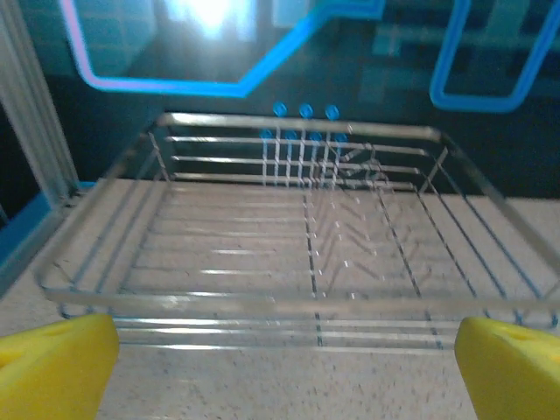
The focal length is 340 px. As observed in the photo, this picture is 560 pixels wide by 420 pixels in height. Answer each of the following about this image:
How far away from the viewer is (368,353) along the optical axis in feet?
1.05

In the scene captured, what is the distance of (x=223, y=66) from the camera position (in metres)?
0.44

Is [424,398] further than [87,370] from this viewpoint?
Yes

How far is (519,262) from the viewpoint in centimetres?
43.2

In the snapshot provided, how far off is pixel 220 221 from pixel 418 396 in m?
0.30

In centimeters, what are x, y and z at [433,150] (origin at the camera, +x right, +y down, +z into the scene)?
(23.1, -8.9, 51.0)

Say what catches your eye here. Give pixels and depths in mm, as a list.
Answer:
- pale metal post (35, 131): 467 mm
- speckled table (220, 388): 287 mm
- dark back wall (350, 61): 438 mm
- dish rack (297, 302): 236 mm

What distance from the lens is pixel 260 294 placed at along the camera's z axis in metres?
0.37

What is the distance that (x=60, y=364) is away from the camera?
2.84 inches

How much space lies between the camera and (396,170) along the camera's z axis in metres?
0.53

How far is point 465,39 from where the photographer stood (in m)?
0.42

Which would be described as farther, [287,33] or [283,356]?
[287,33]

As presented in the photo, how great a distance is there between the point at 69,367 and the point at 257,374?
0.25m

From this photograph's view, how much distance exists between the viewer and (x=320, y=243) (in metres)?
0.44

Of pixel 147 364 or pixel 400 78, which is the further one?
pixel 400 78

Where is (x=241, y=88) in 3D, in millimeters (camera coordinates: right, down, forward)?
(-53, -164, 461)

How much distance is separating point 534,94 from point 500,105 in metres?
0.04

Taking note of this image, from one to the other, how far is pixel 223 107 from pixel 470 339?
44.6 centimetres
